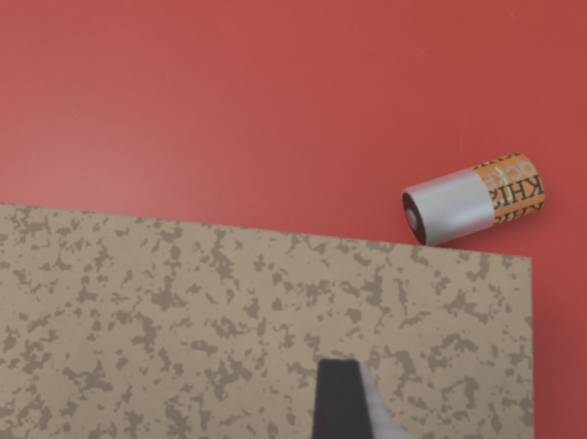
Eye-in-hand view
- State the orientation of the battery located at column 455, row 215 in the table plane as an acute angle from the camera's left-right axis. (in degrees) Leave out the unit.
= 18
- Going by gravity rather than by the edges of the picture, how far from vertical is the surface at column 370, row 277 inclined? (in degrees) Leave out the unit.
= 90
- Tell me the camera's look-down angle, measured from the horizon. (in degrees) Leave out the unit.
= 80
